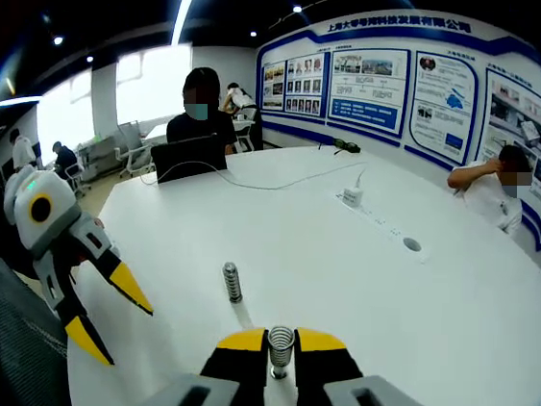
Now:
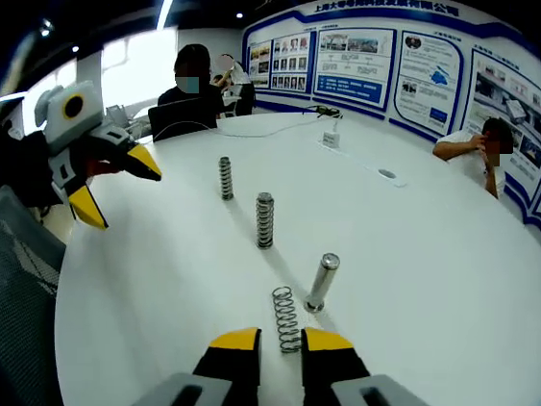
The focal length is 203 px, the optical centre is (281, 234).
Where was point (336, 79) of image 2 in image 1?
[351, 103]
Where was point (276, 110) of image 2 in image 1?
[291, 135]
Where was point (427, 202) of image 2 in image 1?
[450, 280]
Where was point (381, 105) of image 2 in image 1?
[396, 131]
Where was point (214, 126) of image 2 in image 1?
[223, 167]
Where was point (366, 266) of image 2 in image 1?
hidden
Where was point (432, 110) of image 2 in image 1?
[448, 136]
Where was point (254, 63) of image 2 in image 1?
[268, 83]
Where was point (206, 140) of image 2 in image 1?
[213, 187]
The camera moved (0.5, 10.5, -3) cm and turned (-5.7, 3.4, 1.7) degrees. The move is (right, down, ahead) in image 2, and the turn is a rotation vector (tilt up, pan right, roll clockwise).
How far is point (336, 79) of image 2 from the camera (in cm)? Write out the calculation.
In image 1: (351, 103)
Lens distortion: too large to triangulate
Depth by eye ~ 192.8 cm
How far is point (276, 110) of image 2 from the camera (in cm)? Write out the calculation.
In image 1: (291, 135)
Lens distortion: too large to triangulate
Depth by eye ~ 316.1 cm
